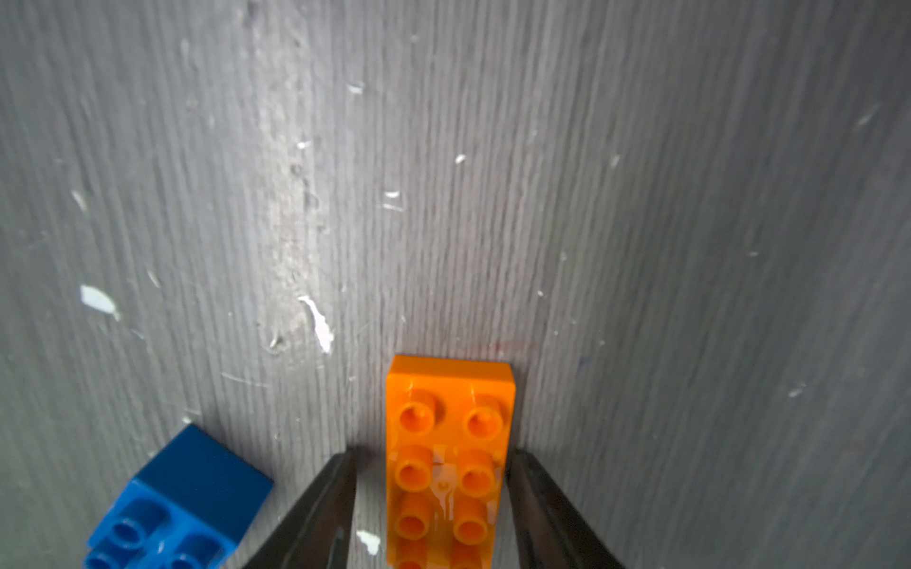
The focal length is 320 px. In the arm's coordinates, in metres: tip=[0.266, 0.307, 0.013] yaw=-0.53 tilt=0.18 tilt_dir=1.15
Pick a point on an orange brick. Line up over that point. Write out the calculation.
Orange brick: pixel (451, 403)
Going straight down, the gripper lands at: (446, 467)
Error right in the picture ~ 0.002 m
Error up in the picture ~ 0.029 m
Picture right, in the arm's axes = (cos(yaw), sin(yaw)) = (cos(-0.53), sin(-0.53)) = (0.863, -0.506)
Picture up, in the arm's axes = (-sin(yaw), cos(yaw)) = (0.506, 0.863)
Move = error right * picture right + error up * picture up = 0.002 * (0.863, -0.506) + 0.029 * (0.506, 0.863) = (0.016, 0.024) m
Target = tip + move = (0.266, 0.307) + (0.016, 0.024) = (0.282, 0.331) m
Length of the move = sqrt(0.016**2 + 0.024**2) = 0.029 m
Lined up before moving (within 0.02 m)? 0.029 >= 0.02, so no
